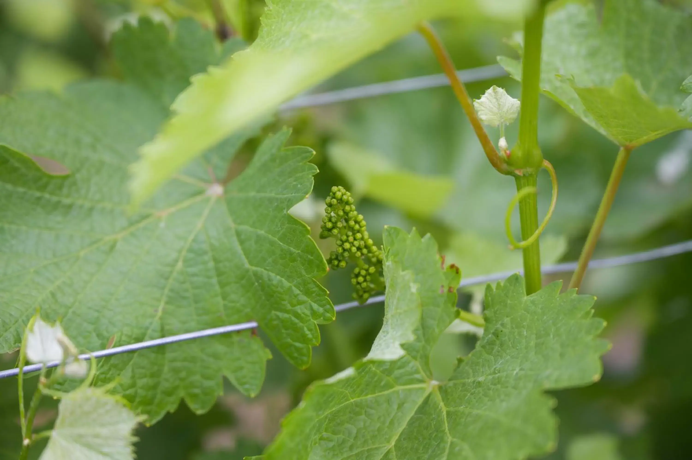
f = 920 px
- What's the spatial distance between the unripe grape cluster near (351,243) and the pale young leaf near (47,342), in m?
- 0.136 m
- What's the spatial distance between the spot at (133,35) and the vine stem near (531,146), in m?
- 0.259 m
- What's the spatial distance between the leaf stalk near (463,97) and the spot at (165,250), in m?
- 0.167 m
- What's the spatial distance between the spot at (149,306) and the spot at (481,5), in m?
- 0.227 m
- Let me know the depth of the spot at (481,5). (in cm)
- 30.5 cm
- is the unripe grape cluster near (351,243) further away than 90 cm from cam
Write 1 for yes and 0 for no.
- 0
